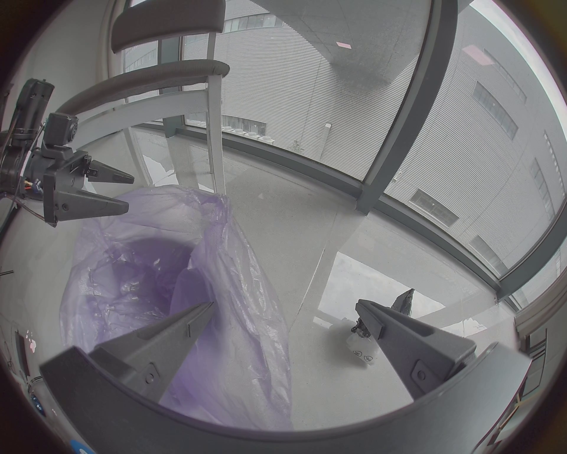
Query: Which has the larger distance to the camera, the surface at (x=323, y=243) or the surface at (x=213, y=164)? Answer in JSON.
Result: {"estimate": "surface at (x=323, y=243)"}
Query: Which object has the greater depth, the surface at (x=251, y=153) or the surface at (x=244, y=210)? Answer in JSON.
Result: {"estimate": "surface at (x=251, y=153)"}
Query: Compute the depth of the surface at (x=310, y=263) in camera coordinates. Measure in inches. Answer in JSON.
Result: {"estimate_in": 18.2}
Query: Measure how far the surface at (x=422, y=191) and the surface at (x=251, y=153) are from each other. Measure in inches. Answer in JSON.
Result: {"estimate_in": 37.2}
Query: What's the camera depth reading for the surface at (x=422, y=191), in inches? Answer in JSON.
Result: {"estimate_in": 22.9}
